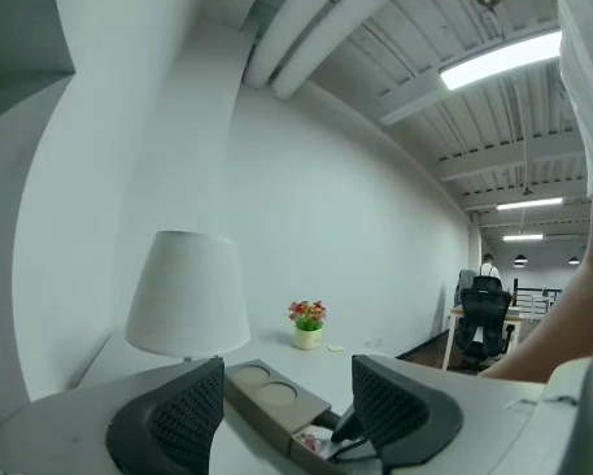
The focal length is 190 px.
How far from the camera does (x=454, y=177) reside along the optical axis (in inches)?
110.23

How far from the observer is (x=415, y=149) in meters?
2.537

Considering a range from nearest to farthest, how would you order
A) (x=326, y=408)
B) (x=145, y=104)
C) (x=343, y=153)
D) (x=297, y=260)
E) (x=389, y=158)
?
1. (x=326, y=408)
2. (x=145, y=104)
3. (x=297, y=260)
4. (x=343, y=153)
5. (x=389, y=158)

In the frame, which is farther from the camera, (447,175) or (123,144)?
(447,175)

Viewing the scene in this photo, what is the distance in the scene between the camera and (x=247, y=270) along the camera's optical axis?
1.122 metres

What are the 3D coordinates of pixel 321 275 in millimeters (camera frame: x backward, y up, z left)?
(-1428, -284, -185)

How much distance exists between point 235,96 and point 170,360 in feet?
4.392

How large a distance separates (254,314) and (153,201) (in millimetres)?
829

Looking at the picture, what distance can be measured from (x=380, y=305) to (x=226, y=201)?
1711mm

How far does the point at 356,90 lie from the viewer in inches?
75.93

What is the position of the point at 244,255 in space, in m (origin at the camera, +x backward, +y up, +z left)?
(-1.124, -0.102, 0.307)

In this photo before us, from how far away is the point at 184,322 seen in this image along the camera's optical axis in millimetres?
211

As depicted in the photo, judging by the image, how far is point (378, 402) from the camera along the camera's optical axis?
0.072 meters

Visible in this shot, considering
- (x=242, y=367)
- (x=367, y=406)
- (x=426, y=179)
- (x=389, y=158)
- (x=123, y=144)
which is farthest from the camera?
(x=426, y=179)

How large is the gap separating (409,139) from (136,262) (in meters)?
3.242

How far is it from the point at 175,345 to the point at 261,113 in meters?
1.525

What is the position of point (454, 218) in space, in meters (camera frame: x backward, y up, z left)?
(-3.374, 0.434, -3.170)

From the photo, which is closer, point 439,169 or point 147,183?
point 147,183

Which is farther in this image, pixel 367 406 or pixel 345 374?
pixel 345 374

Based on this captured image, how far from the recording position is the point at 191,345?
204 mm

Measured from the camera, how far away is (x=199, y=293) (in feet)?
0.766

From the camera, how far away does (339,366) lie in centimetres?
58.3

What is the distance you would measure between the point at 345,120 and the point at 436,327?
11.100 ft
